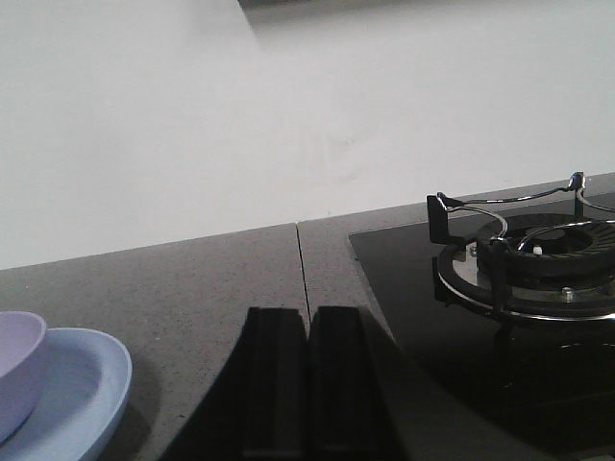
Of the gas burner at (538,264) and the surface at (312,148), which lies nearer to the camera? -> The gas burner at (538,264) is nearer the lens.
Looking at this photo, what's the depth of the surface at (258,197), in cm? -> The surface at (258,197) sits about 66.2 centimetres away.
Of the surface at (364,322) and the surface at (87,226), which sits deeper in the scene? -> My answer is the surface at (87,226).
